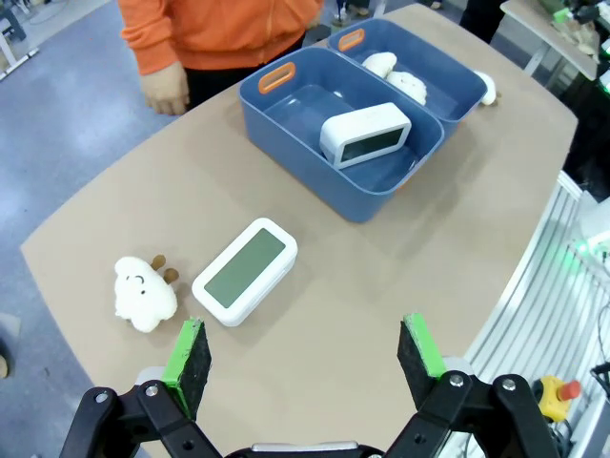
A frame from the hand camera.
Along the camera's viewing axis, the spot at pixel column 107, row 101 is 1746 mm out.
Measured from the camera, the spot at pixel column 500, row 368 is 571 mm away.
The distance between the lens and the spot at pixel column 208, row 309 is 388 mm.
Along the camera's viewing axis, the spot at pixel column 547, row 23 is 1406 mm out.
